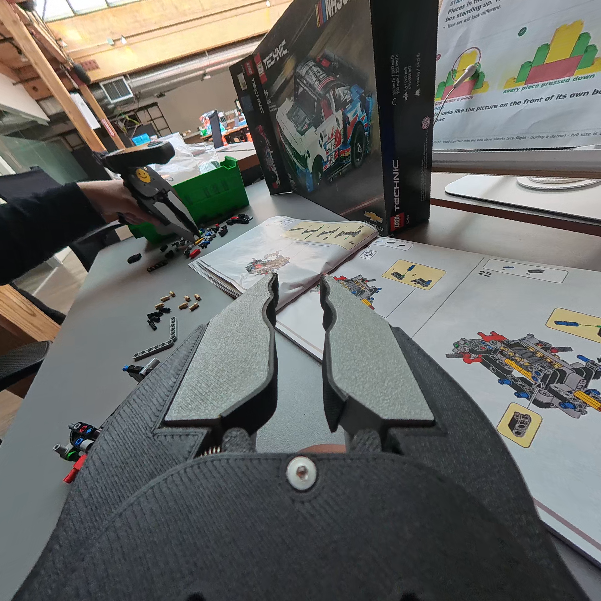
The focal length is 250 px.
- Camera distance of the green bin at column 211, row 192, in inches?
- Looks like 23.6 in.
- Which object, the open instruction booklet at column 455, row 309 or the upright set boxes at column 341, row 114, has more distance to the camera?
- The upright set boxes is farther.
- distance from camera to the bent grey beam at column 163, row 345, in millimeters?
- 291 mm.
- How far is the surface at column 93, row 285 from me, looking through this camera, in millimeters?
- That's 520 mm.
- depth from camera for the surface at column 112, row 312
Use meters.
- Around 0.397 m.
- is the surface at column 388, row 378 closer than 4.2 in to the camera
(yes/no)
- yes
